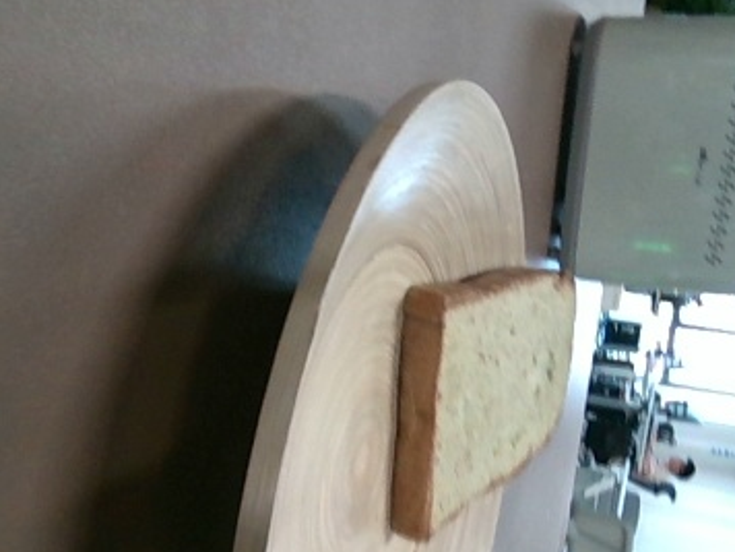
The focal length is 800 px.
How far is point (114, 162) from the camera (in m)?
0.180
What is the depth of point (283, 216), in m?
0.259
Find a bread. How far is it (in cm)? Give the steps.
Position in the image: (486, 338)
Endpoints: (476, 497), (491, 272)
Size in the image = √((491 − 476)² + (497 − 272)²) = 225 px
Physical size ≈ 10.3 cm
Depth = focal length × physical size / size in the image = 800 × 10.3 / 225 = 36.6 cm
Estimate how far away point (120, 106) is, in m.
0.179
